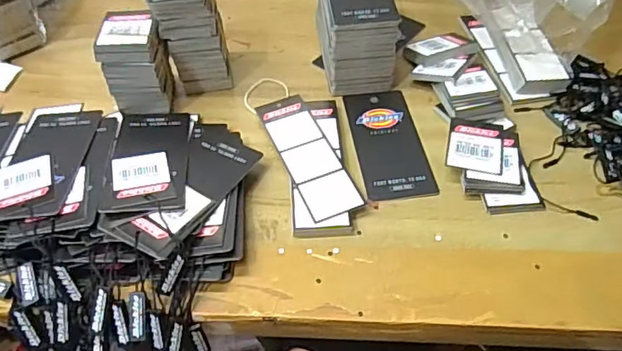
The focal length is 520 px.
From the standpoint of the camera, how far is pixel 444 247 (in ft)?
1.06

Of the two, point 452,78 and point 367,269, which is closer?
point 367,269

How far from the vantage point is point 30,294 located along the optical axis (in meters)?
0.30

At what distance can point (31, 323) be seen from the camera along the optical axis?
0.30m

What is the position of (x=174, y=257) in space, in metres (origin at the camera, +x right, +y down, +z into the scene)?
(-0.078, 0.047, 0.295)

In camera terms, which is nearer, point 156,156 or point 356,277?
point 356,277

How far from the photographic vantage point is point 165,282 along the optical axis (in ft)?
0.97

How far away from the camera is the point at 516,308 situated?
299 millimetres

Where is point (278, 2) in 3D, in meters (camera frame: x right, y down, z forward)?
(-0.032, -0.170, 0.506)

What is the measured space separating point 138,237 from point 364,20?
224 mm

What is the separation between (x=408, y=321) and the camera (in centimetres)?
29.7

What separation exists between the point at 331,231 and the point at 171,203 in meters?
0.10

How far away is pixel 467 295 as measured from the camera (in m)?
0.30

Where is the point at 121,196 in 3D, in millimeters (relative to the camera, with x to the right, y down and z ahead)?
(-116, 13, 316)

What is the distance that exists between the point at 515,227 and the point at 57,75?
1.286 ft

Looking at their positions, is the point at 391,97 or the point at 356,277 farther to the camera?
the point at 391,97

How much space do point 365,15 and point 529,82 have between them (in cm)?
14.1

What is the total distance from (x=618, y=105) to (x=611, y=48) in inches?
3.77

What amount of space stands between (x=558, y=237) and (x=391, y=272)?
0.11 meters

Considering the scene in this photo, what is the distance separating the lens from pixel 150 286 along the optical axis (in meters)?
0.30

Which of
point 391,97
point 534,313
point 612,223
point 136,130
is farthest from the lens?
point 391,97

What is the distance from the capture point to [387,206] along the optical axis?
0.35 m

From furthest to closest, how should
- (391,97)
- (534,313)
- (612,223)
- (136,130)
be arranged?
(391,97) → (136,130) → (612,223) → (534,313)
